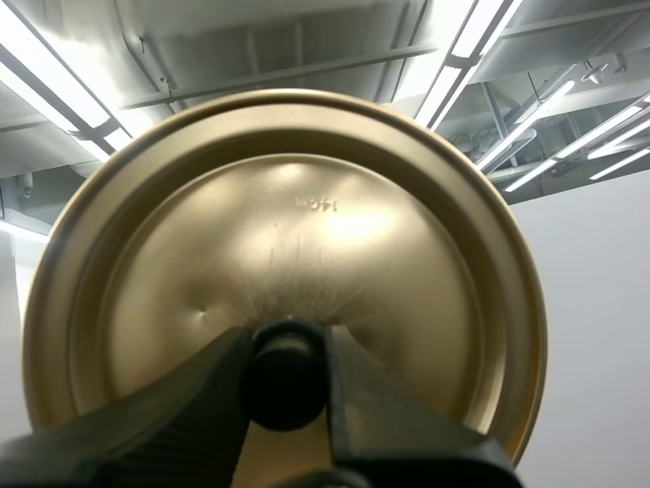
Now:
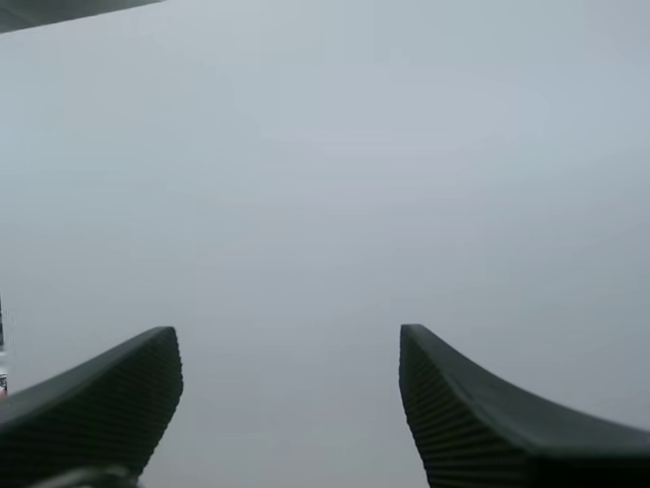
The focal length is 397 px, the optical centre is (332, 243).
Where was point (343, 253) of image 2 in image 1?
out of view
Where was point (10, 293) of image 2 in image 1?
out of view
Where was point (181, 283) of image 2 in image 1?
out of view
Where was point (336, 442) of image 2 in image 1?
out of view
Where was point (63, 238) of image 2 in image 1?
out of view
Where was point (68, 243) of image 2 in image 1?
out of view
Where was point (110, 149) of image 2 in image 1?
out of view
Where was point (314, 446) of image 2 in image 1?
out of view
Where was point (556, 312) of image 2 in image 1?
out of view
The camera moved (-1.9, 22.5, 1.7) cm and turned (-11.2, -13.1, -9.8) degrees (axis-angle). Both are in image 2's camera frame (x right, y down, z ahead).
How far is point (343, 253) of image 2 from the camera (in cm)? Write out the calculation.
Same point in image 1: out of view, so can't triangulate
Estimated depth ~ 43.4 cm
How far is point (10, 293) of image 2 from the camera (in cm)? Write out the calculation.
Same point in image 1: out of view, so can't triangulate
Estimated depth ~ 53.9 cm
